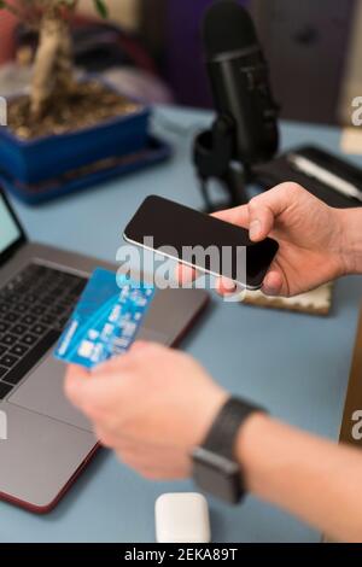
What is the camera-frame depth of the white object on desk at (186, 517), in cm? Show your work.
Edges: (154, 518), (209, 518)
True size across the line of sight ~ 5.1 cm
Size in pixels = 209 - 154 = 55 px
Focal length ~ 630 px
Distance from the camera = focal length * true size / size in pixels = 630 * 5.1 / 55 = 58.4 cm
